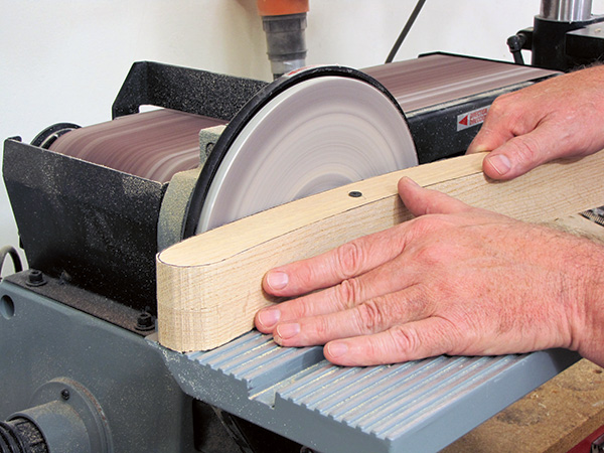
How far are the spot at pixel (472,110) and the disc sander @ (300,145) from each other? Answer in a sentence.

The distance from the spot at pixel (472,110) to the disc sander @ (300,145) is 0.344m.

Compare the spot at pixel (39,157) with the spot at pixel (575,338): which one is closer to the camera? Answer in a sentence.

Between the spot at pixel (39,157) and the spot at pixel (575,338), the one closer to the camera is the spot at pixel (575,338).

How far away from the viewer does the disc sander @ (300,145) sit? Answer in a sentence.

The disc sander @ (300,145) appears at a camera distance of 0.941m.

